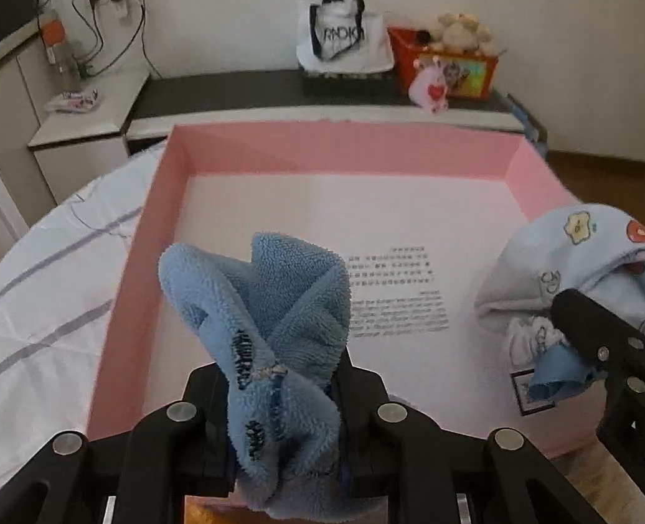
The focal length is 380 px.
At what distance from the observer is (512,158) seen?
1.089 feet

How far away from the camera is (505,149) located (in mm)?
325

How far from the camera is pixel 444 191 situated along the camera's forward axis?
33.2cm

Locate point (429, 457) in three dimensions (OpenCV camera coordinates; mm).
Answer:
(22, 38, 67)

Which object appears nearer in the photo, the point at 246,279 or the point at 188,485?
the point at 188,485

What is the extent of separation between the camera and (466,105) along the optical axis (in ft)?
3.750

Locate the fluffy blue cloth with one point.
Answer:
[274, 340]

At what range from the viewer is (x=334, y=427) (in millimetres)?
75

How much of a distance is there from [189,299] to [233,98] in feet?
3.613

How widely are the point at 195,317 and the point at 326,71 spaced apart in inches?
45.46

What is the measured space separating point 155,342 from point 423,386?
0.536 feet

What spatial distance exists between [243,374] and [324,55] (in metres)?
1.170

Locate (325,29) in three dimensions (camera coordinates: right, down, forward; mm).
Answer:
(25, -684, 1006)

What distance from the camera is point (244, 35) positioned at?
1091 mm

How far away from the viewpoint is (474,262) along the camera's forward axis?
28.4 cm

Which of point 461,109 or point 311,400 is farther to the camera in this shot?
point 461,109

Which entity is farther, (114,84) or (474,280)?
(114,84)

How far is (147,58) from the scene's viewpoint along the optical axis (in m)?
1.075
